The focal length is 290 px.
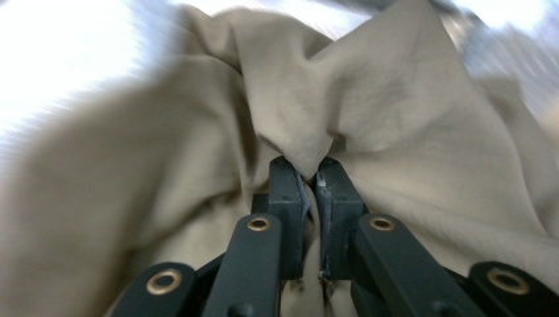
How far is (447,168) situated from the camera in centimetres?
11.7

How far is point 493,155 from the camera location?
11.4 centimetres

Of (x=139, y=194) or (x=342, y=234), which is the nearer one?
(x=342, y=234)

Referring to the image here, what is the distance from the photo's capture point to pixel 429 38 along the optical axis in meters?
0.11

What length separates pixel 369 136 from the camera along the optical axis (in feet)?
0.38

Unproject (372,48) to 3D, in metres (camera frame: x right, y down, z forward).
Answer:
(0.031, -0.037, 0.096)

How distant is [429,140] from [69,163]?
146 millimetres

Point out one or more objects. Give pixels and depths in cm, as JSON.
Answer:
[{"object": "tan garment", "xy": [368, 105], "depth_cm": 10.5}]

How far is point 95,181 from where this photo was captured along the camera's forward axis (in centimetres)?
12.0

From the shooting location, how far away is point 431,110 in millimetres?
108

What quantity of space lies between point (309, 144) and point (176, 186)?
7.2cm

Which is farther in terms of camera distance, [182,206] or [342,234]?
[182,206]

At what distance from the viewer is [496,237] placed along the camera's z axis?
0.10 meters

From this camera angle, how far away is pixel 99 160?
12.0cm

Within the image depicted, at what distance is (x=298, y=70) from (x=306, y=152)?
1.13 inches

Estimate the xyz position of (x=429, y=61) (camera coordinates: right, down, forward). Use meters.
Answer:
(0.057, -0.037, 0.108)

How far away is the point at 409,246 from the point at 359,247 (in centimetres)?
1.2

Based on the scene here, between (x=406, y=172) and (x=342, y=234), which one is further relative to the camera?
(x=406, y=172)
